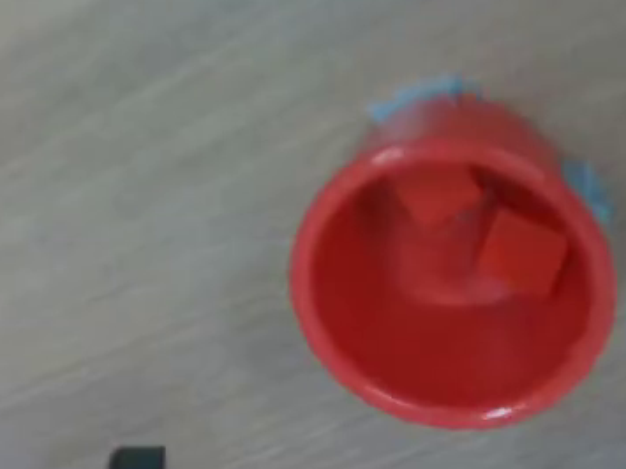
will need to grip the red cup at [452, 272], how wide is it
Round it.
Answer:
4 in
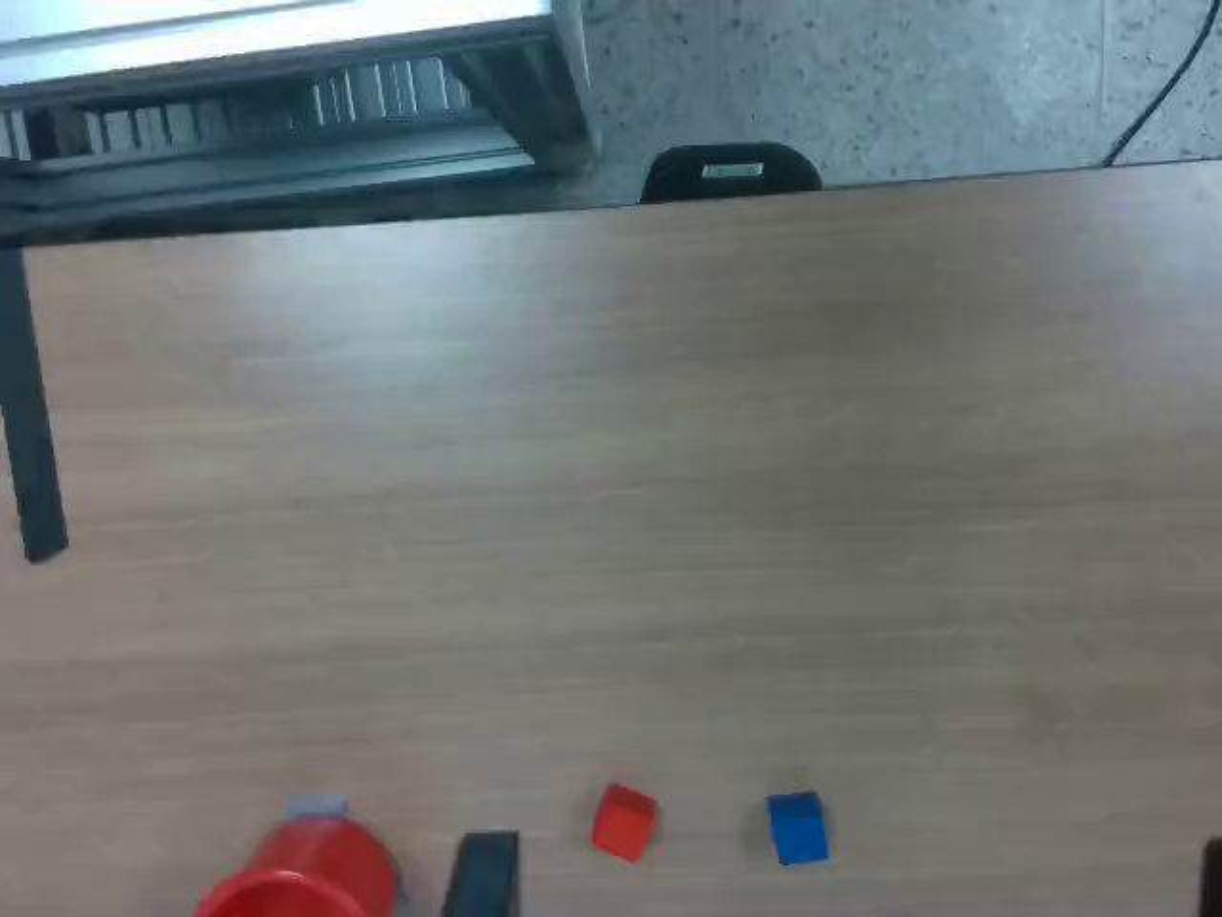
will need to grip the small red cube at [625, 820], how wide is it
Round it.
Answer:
1 in
